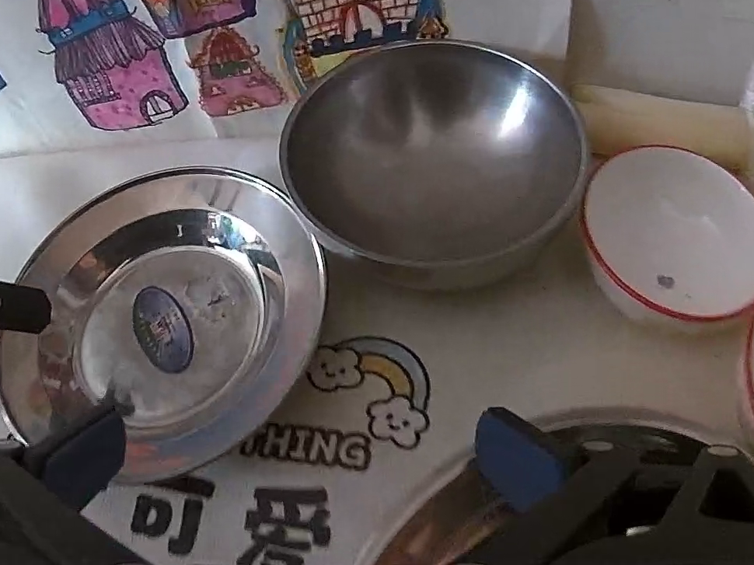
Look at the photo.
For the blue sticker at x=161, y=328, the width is 1.0 inches.
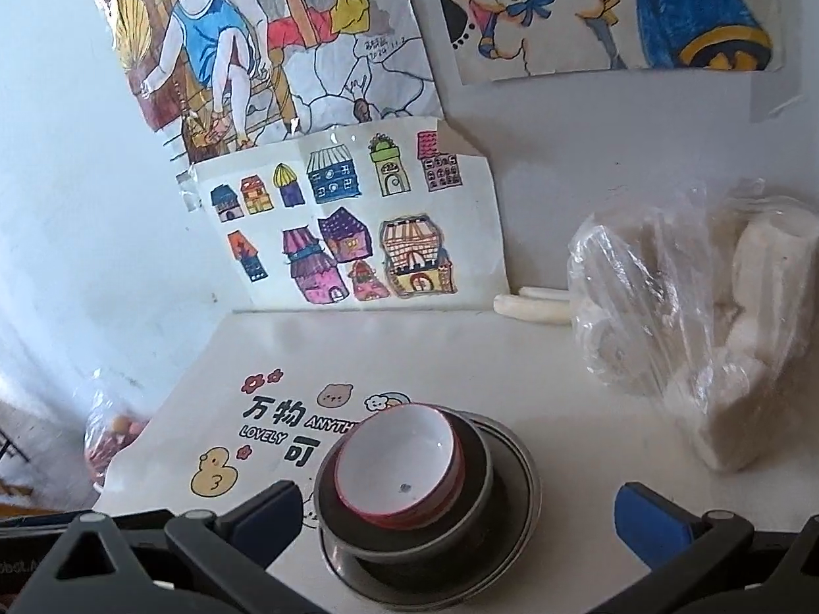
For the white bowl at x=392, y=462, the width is 3.5 inches.
